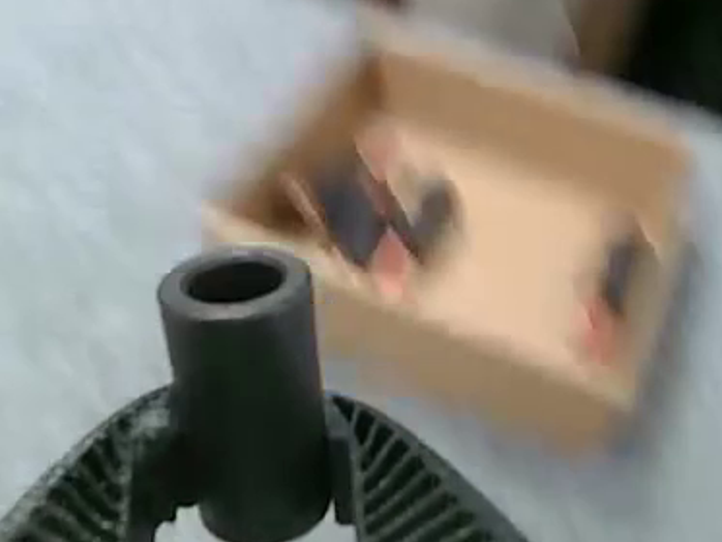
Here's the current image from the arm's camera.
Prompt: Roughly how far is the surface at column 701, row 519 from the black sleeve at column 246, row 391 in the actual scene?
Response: about 22.0 cm

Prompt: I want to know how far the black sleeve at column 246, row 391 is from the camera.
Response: about 11.5 cm

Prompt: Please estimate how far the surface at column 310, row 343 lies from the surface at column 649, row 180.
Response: about 28.9 cm

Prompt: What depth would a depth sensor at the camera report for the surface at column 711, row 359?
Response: about 33.2 cm

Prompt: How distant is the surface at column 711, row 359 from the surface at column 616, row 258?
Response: about 5.2 cm

